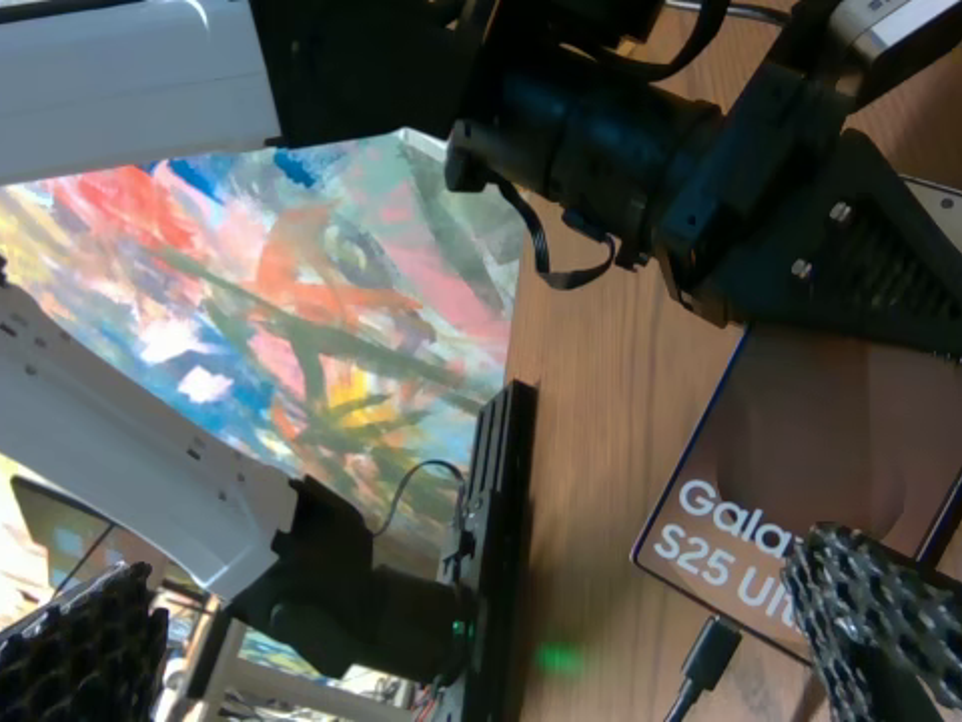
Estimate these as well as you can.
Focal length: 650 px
* **horizontal and vertical gripper correction for the black plug at pixel (716,644) (millimetres; use signs: + is left and up):** [-95, -117]
* **measured fingertip distance to the phone at pixel (852,428) (millimetres):** 177
* **the black plug at pixel (716,644) forward separation from fingertips along the approach axis (millimetres):** 96
